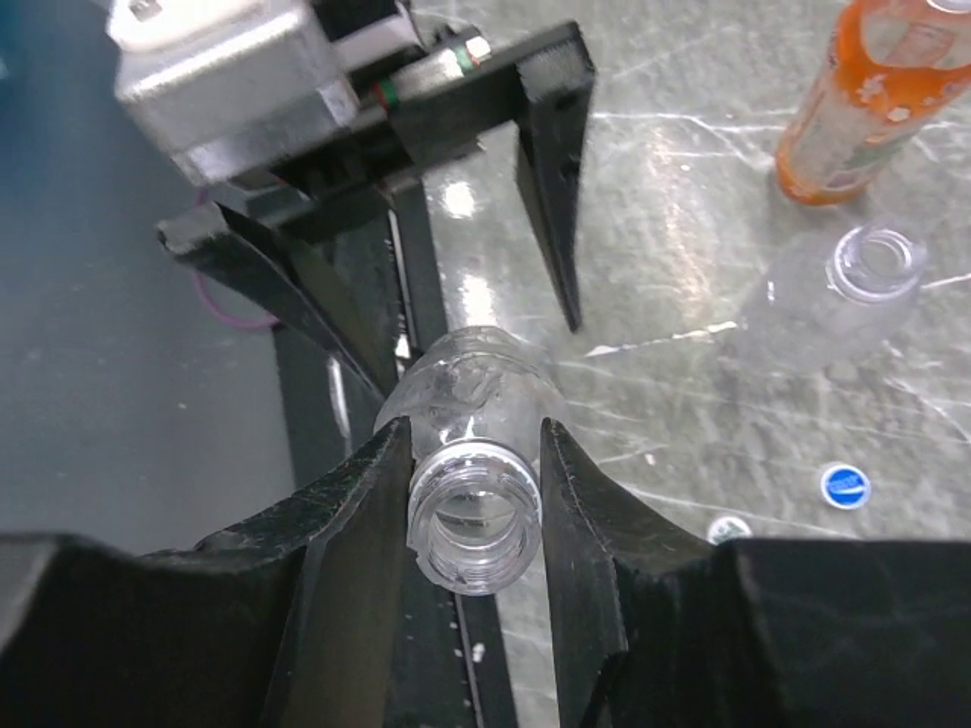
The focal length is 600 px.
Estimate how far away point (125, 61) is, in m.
0.116
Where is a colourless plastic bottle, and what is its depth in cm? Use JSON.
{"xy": [835, 294], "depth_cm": 24.9}
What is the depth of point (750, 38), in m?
0.448
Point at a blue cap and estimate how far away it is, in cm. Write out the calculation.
Location: (844, 486)
Edge pixels: (845, 464), (845, 508)
Size in the image = 508 - 464 = 44 px
Physical size ~ 2.9 cm
Distance = focal length * physical size / size in the image = 600 * 2.9 / 44 = 39.5 cm
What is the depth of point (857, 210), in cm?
42.1
